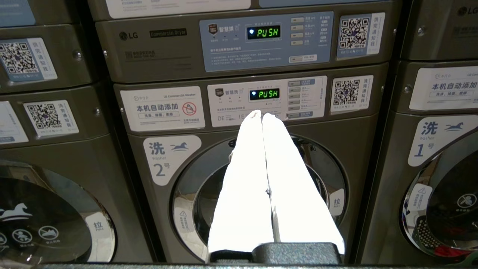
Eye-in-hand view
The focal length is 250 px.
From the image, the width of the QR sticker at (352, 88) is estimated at 0.100m.
